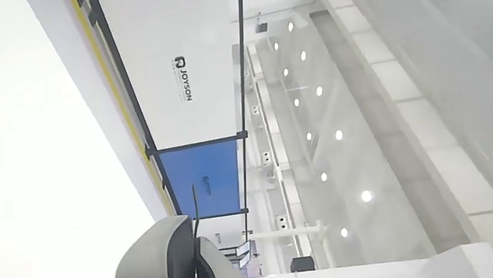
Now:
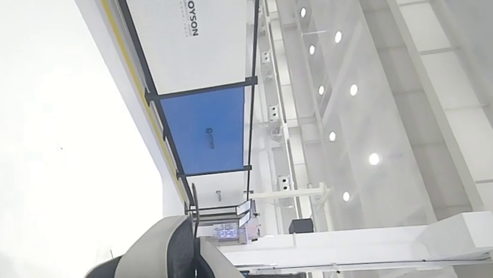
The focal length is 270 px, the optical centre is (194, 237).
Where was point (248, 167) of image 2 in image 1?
[244, 210]
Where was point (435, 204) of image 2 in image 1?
[432, 237]
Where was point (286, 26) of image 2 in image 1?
[271, 84]
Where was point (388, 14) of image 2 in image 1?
[362, 70]
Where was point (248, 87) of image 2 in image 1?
[239, 139]
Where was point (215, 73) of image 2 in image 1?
[209, 130]
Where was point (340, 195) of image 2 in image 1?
[338, 231]
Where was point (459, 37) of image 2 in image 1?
[430, 85]
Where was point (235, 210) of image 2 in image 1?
[235, 251]
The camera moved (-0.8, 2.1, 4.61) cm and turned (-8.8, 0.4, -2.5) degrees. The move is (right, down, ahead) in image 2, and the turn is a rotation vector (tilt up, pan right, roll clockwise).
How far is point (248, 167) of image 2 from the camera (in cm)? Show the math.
In image 1: (244, 210)
Lens distortion: small
With the camera's turn undone = (244, 210) rotated by (8.8, -0.4, 2.5) degrees = (245, 169)
Disparity in x = 245 - 248 = -3 px, too small to triangulate
Estimated depth: about 331.9 cm
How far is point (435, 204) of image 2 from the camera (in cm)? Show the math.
In image 1: (432, 237)
Lens distortion: small
With the camera's turn undone = (432, 237) rotated by (8.8, -0.4, 2.5) degrees = (431, 206)
Disparity in x = 431 - 435 = -4 px, too small to triangulate
Estimated depth: about 370.8 cm
